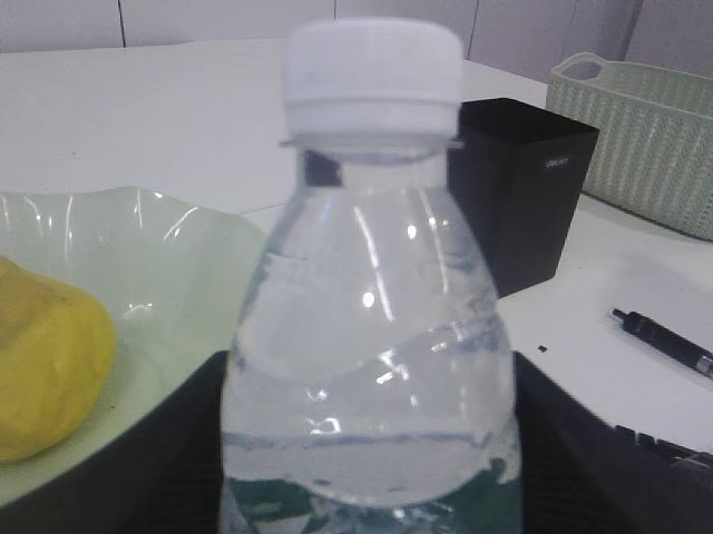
Is pixel (124, 403) or pixel (367, 463) the nearer one? Pixel (367, 463)
How far is pixel (124, 403) to pixel (367, 463)? 18.5 centimeters
What is the Euclidean distance between pixel (601, 142) and pixel (606, 342)? 20.5 centimeters
What distance is pixel (91, 392) from the camera at? 21.4 centimeters
